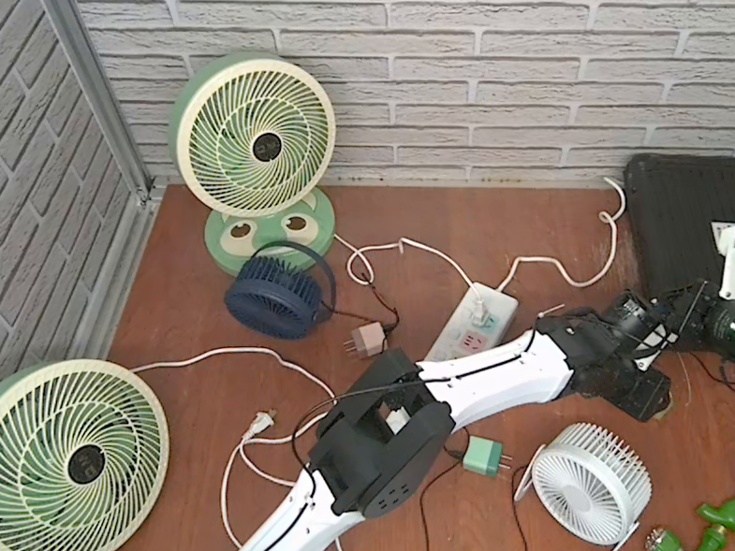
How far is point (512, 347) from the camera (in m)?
0.684
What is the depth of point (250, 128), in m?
0.924
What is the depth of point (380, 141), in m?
1.192
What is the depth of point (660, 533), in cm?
81.4
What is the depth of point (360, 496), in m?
0.581
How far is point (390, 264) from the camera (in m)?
1.114
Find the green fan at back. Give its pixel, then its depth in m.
(254, 132), 0.930 m
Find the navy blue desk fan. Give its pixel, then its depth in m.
(272, 296), 0.929 m
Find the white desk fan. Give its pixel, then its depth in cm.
(590, 484), 76.7 cm
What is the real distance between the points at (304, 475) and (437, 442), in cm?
14.4
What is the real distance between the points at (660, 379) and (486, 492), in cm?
26.7
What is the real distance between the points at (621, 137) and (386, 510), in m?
0.819
